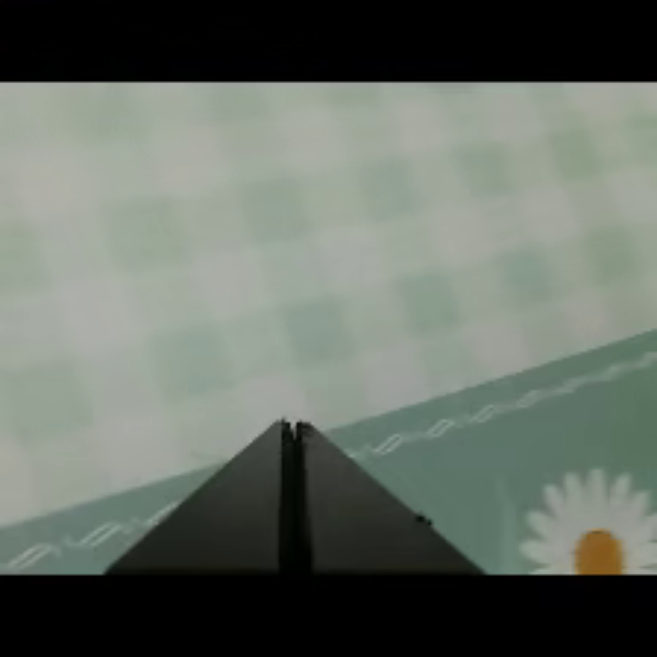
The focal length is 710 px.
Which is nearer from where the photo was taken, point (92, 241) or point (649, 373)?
point (92, 241)

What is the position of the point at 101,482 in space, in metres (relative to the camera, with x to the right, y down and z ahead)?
(-0.107, 0.074, 0.367)

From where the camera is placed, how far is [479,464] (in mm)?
445

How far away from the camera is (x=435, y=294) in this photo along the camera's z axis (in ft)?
1.495

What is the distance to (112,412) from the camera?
0.375 metres

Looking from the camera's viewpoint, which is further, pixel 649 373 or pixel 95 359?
pixel 649 373

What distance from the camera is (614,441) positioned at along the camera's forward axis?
0.485 metres

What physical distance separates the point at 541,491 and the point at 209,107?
32.1 cm

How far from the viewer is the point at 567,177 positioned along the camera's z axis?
1.686 ft

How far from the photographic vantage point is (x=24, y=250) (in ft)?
1.224

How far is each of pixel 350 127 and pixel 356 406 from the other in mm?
181

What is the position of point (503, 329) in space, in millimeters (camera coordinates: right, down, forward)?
(131, -7, 469)

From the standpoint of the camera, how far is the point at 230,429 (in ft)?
1.294

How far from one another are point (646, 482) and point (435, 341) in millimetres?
186

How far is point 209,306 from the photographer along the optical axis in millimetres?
402

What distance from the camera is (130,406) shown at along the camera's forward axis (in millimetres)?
378

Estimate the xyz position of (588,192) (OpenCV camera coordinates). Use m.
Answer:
(0.207, -0.109, 0.518)

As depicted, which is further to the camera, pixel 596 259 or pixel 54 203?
pixel 596 259

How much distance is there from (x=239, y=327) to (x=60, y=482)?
0.127 meters

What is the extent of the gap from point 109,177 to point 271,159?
0.321 ft

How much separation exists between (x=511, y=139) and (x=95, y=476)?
361 mm
